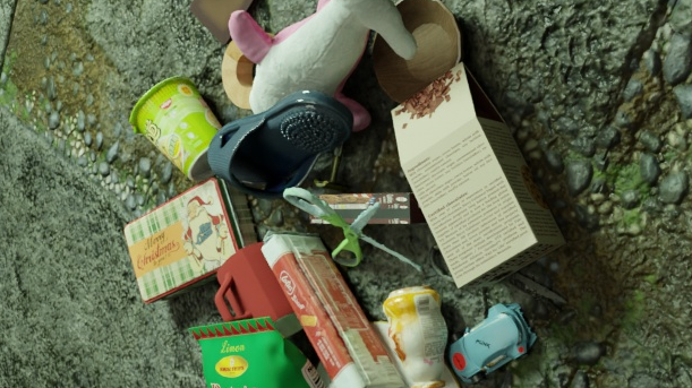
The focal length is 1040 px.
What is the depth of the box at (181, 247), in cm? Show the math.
Endpoints: (132, 268), (248, 207)
True size ≈ 16.9 cm
Size in pixels = √((248 − 132)² + (268 − 207)²) = 131 px
Distance from the camera = focal length × true size / size in pixels = 1040 × 16.9 / 131 = 134.2 cm
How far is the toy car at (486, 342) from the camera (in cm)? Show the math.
Endpoints: (450, 363), (526, 320)
True size ≈ 8.9 cm
Size in pixels = √((526 − 450)² + (363 − 320)²) = 87 px
Distance from the camera = focal length × true size / size in pixels = 1040 × 8.9 / 87 = 106.4 cm
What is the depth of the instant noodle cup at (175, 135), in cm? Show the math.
Endpoints: (134, 105), (213, 174)
True size ≈ 13.1 cm
Size in pixels = √((213 − 134)² + (174 − 105)²) = 105 px
Distance from the camera = focal length × true size / size in pixels = 1040 × 13.1 / 105 = 129.8 cm
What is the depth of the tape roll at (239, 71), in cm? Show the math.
Endpoints: (233, 41), (249, 109)
True size ≈ 8.5 cm
Size in pixels = √((249 − 233)² + (109 − 41)²) = 70 px
Distance from the camera = focal length × true size / size in pixels = 1040 × 8.5 / 70 = 126.3 cm
